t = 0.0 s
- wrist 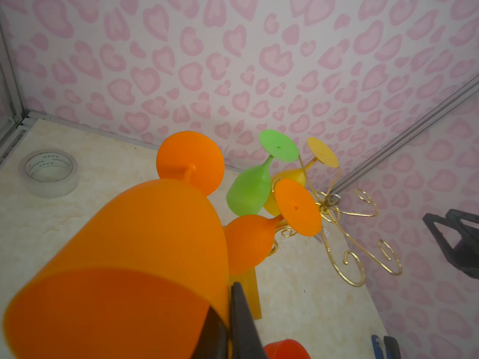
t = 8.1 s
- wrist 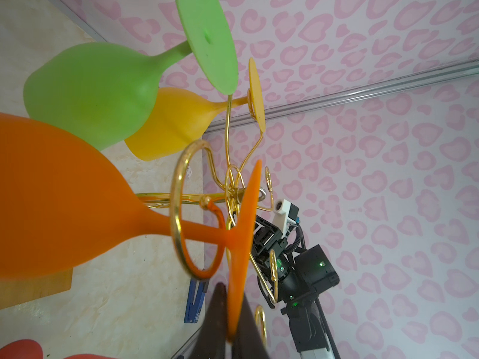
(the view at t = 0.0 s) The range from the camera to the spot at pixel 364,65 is 59.6cm.
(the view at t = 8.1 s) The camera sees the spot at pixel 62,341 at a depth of 30.1cm.
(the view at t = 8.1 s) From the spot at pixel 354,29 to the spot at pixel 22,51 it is 67.3cm.
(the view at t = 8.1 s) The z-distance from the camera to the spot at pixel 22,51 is 28.6cm.
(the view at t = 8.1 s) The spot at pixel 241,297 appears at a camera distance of 7.2cm.
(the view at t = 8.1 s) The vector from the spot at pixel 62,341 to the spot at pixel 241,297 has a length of 41.4cm.
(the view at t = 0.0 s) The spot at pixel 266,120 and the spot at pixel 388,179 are 56.6cm apart.
